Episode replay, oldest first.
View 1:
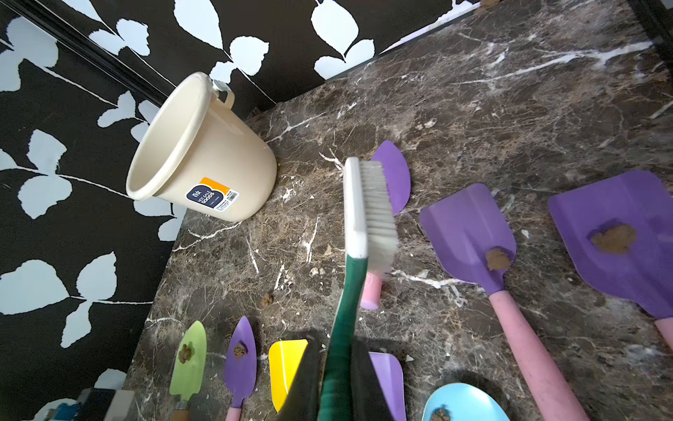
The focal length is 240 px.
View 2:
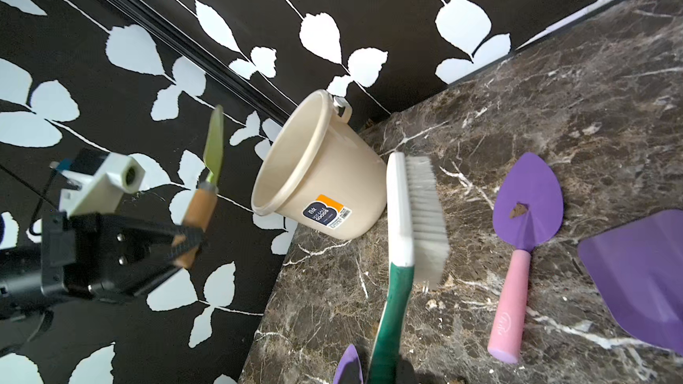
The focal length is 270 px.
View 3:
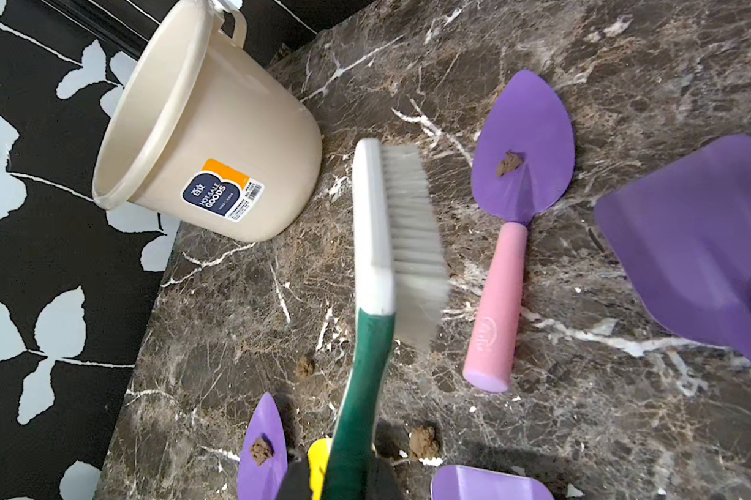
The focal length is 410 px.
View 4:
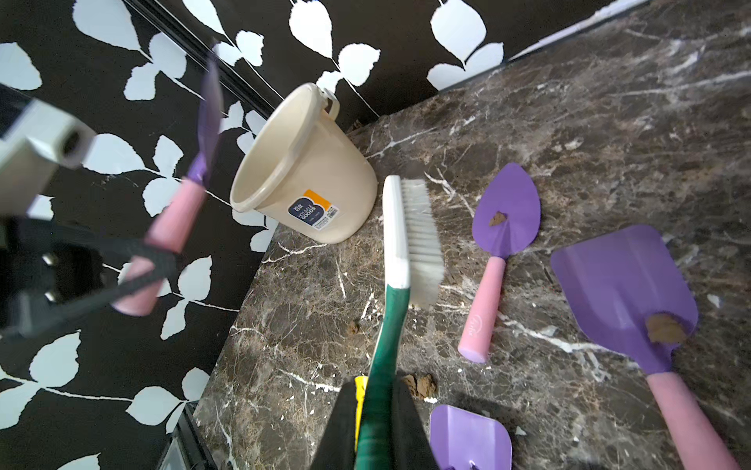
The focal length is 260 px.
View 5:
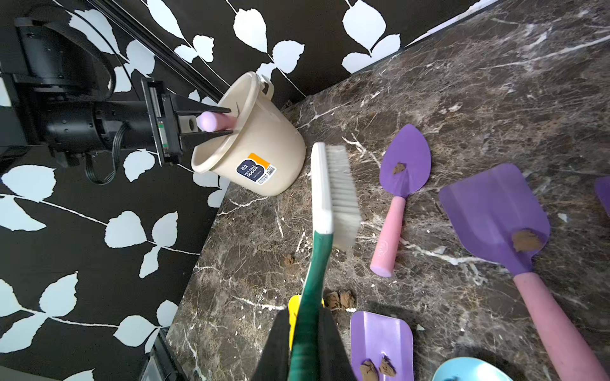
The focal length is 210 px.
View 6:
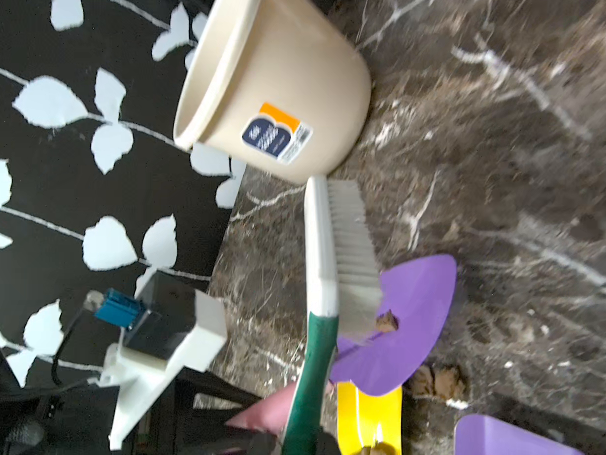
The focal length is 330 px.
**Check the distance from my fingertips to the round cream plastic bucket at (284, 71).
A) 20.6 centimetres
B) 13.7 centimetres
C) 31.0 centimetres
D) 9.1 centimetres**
C)

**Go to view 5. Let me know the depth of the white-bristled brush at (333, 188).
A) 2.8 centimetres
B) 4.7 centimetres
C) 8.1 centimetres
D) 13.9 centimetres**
D)

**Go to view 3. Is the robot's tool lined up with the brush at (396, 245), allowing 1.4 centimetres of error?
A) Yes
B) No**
B)

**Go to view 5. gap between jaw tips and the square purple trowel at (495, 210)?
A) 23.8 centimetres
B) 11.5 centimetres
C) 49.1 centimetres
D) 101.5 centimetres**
A)

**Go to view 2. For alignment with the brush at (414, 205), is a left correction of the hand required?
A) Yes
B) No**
B)

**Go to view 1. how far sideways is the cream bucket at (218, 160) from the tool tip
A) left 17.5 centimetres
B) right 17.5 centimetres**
A)

